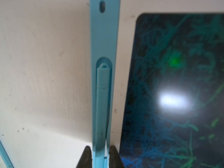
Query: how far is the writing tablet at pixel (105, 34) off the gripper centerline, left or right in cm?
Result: 0.2cm to the right.
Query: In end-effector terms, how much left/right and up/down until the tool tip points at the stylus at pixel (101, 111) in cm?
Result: 0.0cm to the right, then 3.7cm up.
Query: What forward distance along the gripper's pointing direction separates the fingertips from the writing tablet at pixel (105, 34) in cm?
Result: 0.7cm.
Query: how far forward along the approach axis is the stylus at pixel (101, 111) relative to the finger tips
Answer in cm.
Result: 0.5cm.
